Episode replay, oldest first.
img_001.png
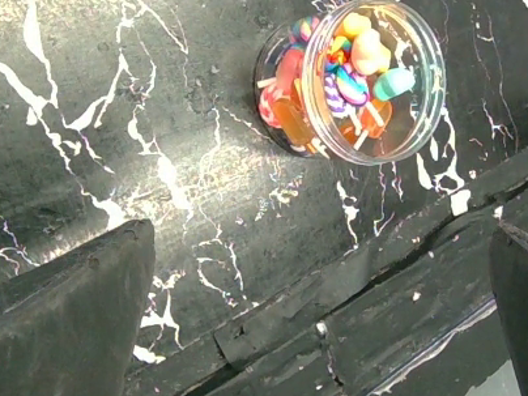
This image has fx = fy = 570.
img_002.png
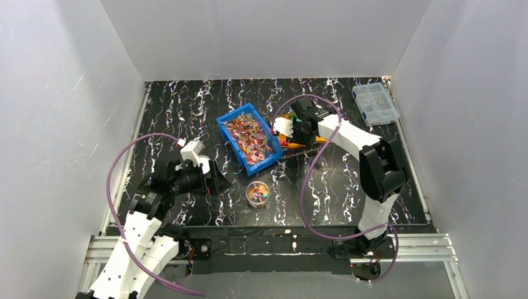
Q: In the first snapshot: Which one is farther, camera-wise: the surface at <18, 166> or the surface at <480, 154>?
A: surface at <480, 154>
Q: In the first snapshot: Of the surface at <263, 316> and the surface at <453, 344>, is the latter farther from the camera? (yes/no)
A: yes
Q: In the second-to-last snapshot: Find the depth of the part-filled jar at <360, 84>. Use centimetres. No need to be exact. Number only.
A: 29
